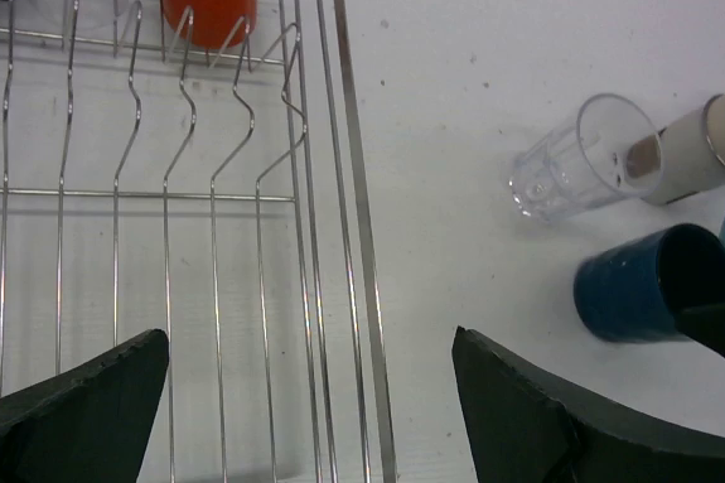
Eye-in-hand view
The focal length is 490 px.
(1) Which way in the frame, right or left, does the blue cup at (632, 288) need to be nudged to align with the gripper?
Solution: left
(2) which way does the rack at (35, 290) need to move to get to the blue cup? left or right?
Solution: right
(3) Along the horizontal axis, is the orange-red mug left of the end effector? (yes/no)
Solution: yes
